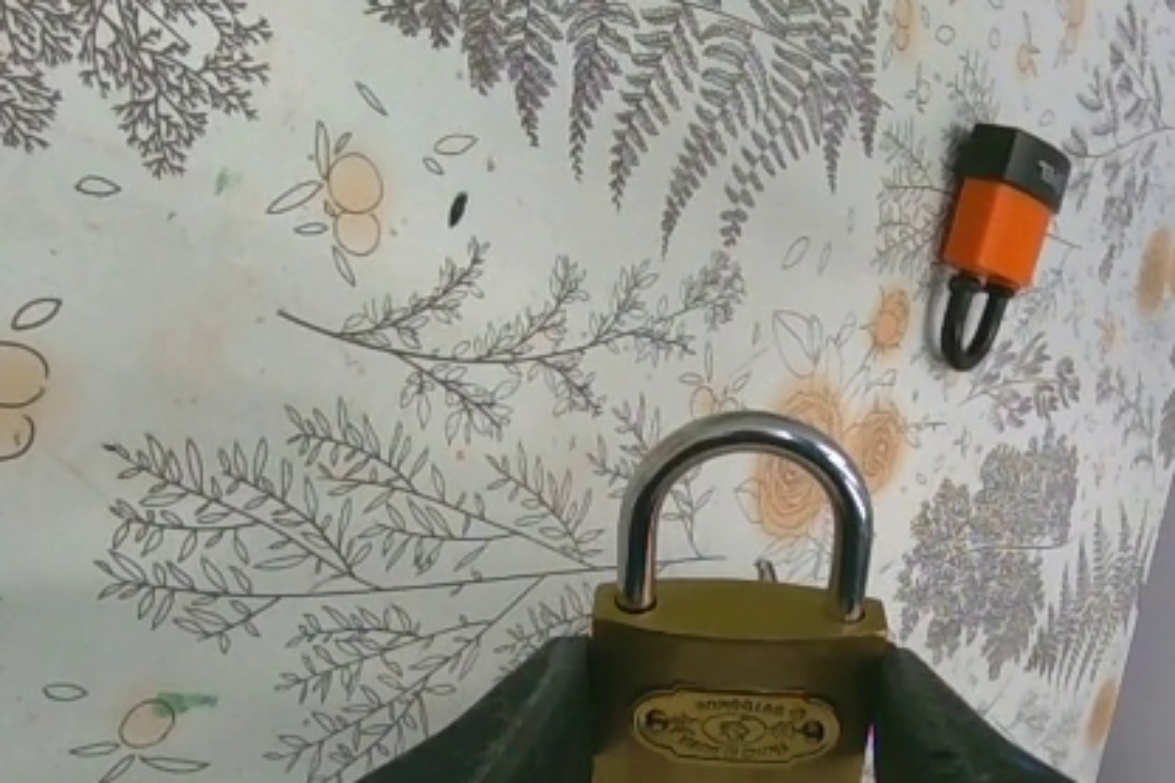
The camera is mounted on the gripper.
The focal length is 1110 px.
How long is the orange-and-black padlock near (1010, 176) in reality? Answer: 7.0 centimeters.
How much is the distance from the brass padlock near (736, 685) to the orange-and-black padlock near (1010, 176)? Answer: 23.9 centimeters.
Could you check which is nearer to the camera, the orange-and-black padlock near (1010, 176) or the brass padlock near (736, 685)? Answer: The brass padlock.
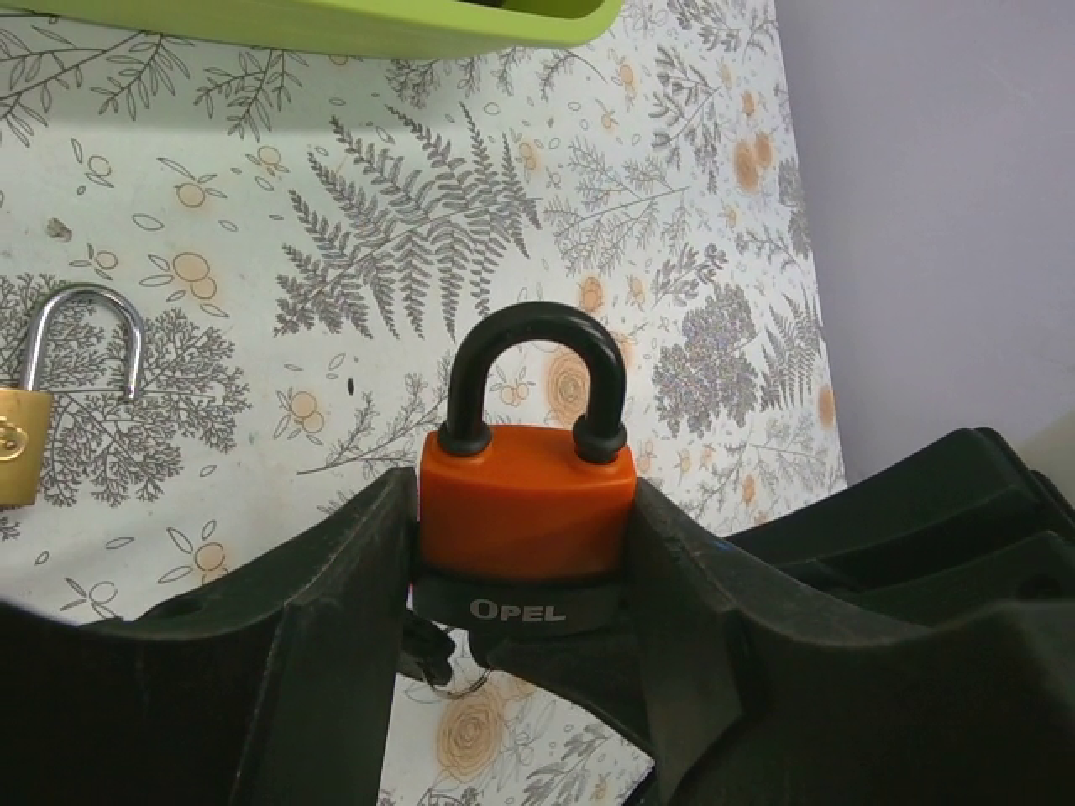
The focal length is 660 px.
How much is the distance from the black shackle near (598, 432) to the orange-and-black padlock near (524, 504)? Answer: 1.9 centimeters.
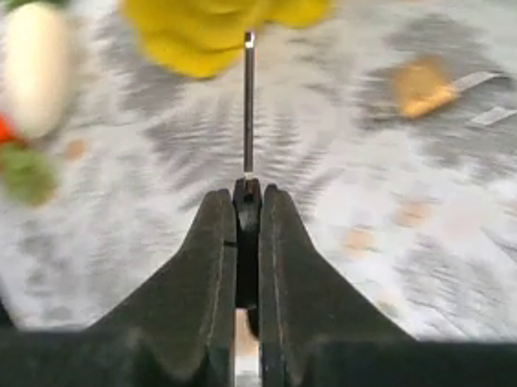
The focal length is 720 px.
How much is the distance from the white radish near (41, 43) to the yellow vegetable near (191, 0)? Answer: 13.6 centimeters.
